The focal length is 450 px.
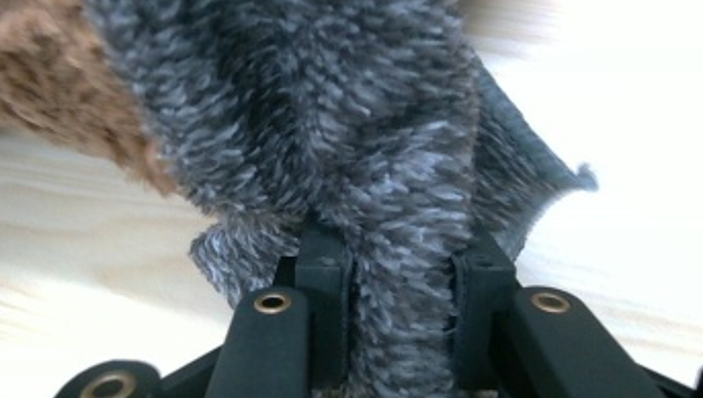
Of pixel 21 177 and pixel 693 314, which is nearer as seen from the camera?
pixel 693 314

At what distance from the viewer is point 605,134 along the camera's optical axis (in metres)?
0.175

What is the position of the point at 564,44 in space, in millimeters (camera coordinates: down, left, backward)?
(-66, -91, -192)

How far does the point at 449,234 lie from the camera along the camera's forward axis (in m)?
0.079

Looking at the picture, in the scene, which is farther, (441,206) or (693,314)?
(693,314)

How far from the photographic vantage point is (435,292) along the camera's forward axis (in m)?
0.079

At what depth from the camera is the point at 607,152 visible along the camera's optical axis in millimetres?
172

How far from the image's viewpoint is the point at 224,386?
2.10 inches

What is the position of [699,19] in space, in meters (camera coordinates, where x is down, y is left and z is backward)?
(-0.077, -0.148, -0.191)

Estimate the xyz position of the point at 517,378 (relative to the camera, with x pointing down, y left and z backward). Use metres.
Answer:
(0.028, -0.026, -0.069)

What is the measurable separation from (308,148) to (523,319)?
0.156 feet

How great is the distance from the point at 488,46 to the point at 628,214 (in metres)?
0.089

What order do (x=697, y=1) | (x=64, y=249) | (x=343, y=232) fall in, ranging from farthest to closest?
(x=697, y=1) → (x=64, y=249) → (x=343, y=232)

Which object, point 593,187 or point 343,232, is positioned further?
point 593,187

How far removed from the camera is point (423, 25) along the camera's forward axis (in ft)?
0.232

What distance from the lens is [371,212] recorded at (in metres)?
0.080

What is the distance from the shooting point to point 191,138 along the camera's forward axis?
0.265 feet

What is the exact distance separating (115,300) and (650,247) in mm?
195

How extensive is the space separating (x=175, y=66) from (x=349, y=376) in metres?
0.063

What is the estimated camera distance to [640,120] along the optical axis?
17.6 cm

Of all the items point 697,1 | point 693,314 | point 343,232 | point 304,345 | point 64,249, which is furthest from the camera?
point 697,1

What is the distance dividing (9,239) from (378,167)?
0.570 feet
